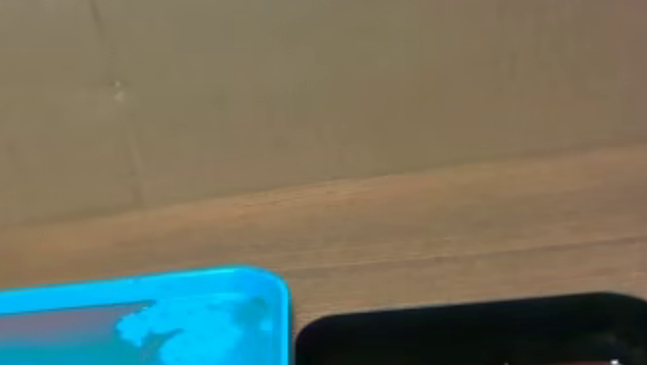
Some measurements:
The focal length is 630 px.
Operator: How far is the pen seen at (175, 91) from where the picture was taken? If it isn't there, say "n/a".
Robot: n/a
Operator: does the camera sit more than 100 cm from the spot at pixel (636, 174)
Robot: Nope
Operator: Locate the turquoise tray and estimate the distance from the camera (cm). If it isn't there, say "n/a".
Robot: (273, 302), 43.8 cm
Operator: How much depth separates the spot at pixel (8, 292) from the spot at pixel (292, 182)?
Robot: Around 16.6 cm
